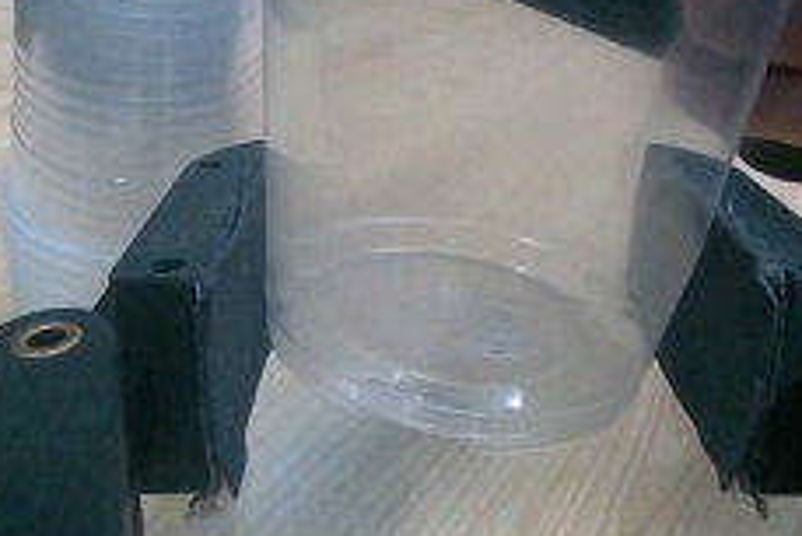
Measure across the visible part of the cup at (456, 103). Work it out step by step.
Actual span: about 5.0 cm
Endpoints: (267, 103), (751, 103)
Apparent span = 751 - 267 = 484 px
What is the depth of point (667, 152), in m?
0.074
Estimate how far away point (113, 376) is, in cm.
6.6
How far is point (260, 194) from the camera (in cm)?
9.5
